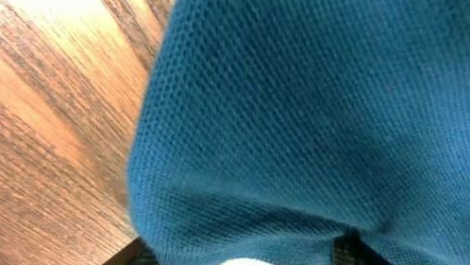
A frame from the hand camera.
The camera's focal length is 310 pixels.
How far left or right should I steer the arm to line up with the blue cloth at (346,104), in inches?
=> Right: 0.8 in
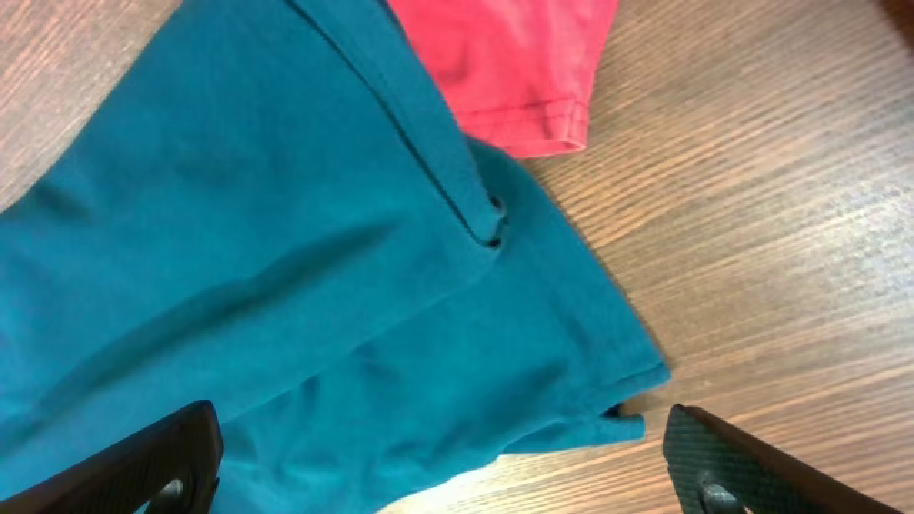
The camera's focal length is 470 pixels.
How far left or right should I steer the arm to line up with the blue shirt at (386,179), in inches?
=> Left: 1.1 in
